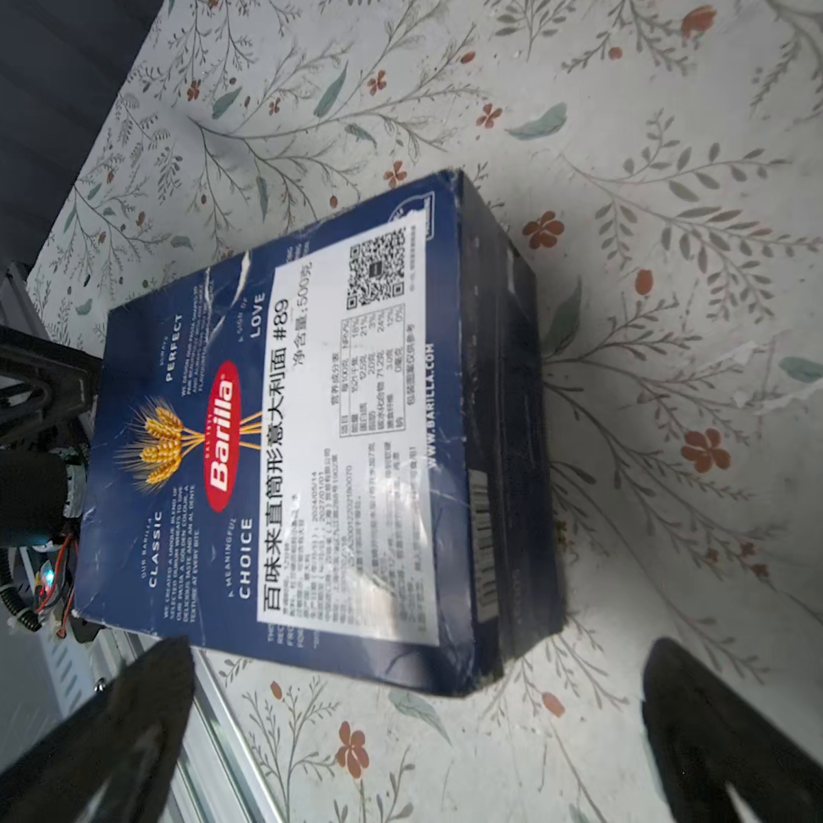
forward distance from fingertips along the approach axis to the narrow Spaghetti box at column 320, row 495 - 2 in
